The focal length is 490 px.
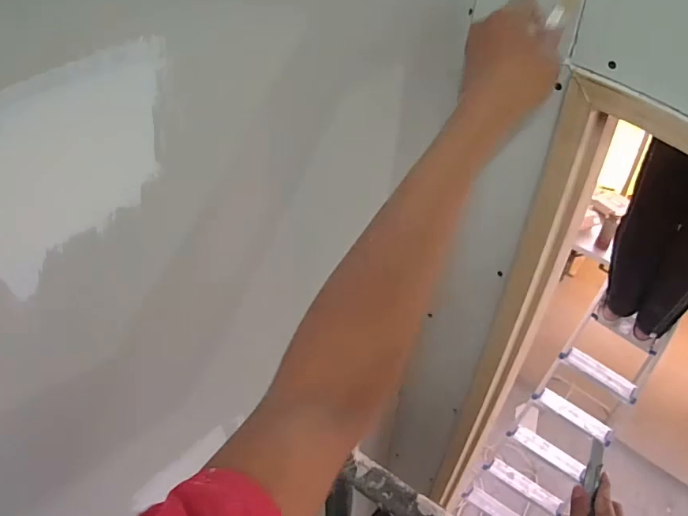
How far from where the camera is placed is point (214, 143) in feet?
0.975

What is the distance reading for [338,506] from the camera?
0.631 meters

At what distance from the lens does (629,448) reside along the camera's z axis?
6.411ft

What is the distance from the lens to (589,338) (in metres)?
2.118

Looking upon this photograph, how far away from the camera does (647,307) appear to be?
119.5 cm

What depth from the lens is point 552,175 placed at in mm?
431
